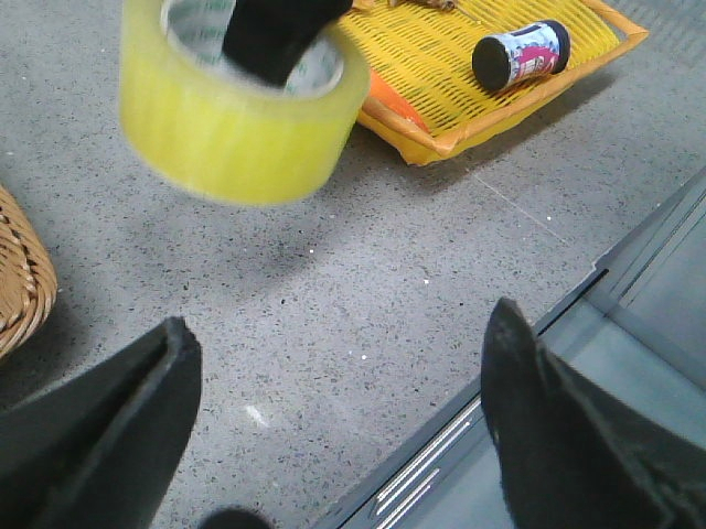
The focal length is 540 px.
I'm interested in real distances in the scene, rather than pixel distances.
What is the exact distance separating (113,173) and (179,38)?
180 millimetres

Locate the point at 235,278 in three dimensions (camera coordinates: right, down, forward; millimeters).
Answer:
(-76, 25, 349)

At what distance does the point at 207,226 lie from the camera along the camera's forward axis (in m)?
0.375

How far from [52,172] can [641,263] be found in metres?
0.962

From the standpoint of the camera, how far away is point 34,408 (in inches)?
2.92

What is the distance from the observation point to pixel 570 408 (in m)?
0.081

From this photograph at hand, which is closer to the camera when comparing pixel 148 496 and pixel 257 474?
pixel 148 496

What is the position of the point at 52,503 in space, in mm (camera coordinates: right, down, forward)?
(-37, 32, 66)

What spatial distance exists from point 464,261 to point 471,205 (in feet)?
0.184

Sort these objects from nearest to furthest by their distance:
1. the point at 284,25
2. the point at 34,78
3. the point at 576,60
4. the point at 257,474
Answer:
the point at 284,25, the point at 257,474, the point at 34,78, the point at 576,60

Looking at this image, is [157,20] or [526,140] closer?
[157,20]

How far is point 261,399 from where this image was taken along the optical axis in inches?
11.75

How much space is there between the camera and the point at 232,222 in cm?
37.9

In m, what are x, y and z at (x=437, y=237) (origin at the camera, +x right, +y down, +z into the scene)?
(0.060, -0.002, 0.387)

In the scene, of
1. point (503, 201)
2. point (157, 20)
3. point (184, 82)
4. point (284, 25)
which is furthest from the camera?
point (503, 201)

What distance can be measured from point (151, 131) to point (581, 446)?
20.6 centimetres

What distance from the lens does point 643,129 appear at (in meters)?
0.492

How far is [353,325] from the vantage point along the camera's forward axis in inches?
13.14

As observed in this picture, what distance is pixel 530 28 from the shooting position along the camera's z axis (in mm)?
482

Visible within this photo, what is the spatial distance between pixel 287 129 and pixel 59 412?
16.3 cm

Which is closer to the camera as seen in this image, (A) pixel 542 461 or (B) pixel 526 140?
(A) pixel 542 461

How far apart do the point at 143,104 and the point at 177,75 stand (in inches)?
0.94

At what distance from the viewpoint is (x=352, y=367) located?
31.6cm
